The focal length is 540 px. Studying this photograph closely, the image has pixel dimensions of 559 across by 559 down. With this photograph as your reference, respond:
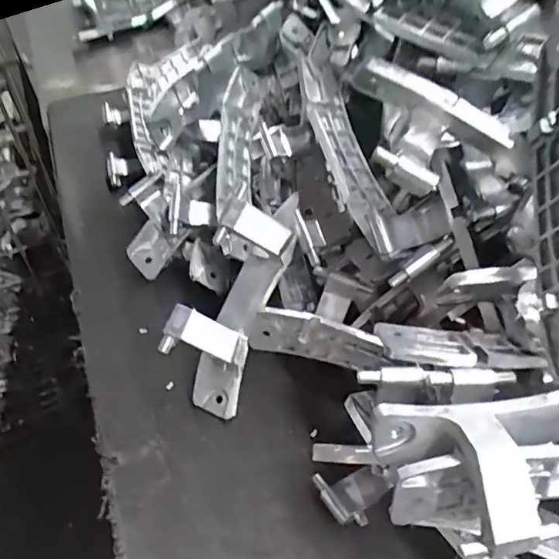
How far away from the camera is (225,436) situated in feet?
1.071

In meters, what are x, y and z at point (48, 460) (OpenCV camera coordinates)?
(-0.426, 0.334, 0.967)

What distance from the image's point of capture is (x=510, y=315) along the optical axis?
273mm

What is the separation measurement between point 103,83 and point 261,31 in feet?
0.682

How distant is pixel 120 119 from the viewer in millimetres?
536

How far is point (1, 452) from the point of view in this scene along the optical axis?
36.88 inches

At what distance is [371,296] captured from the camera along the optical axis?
340 millimetres

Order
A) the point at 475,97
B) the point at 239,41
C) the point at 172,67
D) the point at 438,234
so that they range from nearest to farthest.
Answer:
the point at 438,234, the point at 475,97, the point at 239,41, the point at 172,67

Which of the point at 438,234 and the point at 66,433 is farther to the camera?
the point at 66,433

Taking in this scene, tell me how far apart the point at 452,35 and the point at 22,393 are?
0.803 m

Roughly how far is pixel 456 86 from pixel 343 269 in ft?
0.406

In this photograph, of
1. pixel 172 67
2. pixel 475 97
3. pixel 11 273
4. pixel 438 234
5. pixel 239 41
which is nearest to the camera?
pixel 438 234

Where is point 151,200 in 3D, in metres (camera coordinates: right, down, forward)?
(-0.099, -0.060, 0.421)

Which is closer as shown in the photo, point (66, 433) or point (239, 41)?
point (239, 41)

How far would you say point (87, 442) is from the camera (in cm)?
96.7

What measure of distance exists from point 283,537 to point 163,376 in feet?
0.425

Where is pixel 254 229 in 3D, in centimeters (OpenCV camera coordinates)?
(-1.6, -3.0, 33.4)

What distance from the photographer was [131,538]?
286 millimetres

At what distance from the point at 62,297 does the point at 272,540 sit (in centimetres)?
54.5

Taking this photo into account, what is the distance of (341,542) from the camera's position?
285 mm

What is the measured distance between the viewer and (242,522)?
0.296m

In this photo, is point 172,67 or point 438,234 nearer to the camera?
point 438,234

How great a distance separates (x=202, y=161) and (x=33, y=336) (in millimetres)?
470
